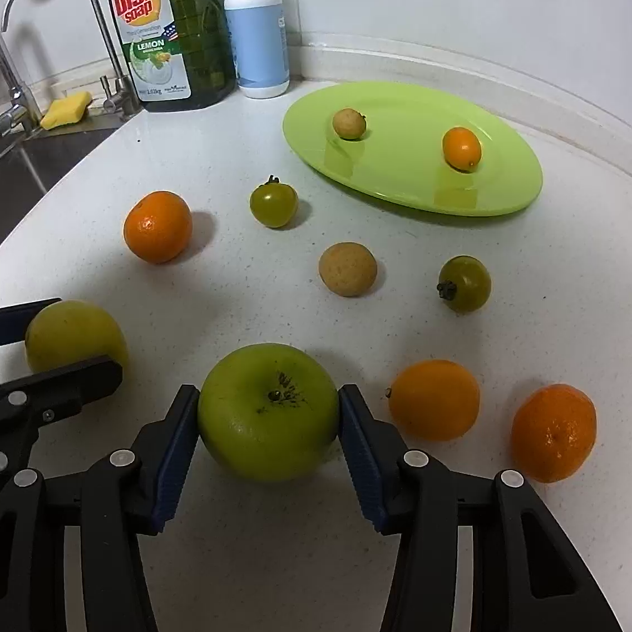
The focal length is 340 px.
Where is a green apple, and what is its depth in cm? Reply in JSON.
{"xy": [268, 409], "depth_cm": 9.6}
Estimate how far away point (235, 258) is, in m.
0.20
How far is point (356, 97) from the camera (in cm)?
28.6
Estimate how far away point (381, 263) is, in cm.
18.2
